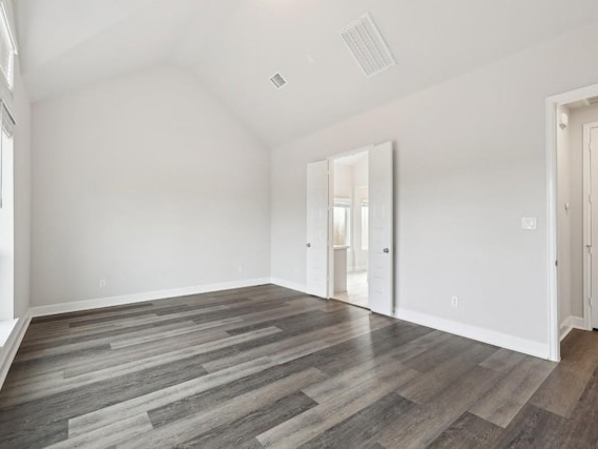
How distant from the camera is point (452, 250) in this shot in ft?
11.6

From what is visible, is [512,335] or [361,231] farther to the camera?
[361,231]

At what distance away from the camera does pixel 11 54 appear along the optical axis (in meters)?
2.79

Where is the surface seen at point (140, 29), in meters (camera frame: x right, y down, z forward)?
(-1.88, -2.30, 3.57)

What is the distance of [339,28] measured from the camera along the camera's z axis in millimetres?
3524

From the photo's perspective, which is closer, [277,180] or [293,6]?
[293,6]

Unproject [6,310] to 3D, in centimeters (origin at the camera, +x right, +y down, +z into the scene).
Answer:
(-300, 89, 309)

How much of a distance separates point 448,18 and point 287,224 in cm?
409

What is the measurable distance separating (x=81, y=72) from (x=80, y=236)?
223 centimetres

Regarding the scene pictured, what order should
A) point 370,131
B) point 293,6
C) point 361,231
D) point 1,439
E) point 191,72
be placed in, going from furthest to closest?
point 361,231
point 191,72
point 370,131
point 293,6
point 1,439

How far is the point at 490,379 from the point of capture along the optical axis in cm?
247

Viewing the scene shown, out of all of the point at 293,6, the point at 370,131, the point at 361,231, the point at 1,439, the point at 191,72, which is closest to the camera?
the point at 1,439

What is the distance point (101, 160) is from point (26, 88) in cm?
121

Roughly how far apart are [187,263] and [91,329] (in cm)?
194

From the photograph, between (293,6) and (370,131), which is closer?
(293,6)

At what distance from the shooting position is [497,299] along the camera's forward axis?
3.17 meters

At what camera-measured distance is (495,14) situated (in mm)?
2781

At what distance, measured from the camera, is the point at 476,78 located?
10.8 ft

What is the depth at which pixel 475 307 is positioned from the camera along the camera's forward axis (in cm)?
333

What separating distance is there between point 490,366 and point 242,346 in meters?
2.32

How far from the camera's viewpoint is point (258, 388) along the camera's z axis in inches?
91.4

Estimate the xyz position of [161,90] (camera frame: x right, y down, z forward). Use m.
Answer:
(-2.34, -2.27, 5.14)

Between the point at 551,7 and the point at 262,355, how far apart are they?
4.00m
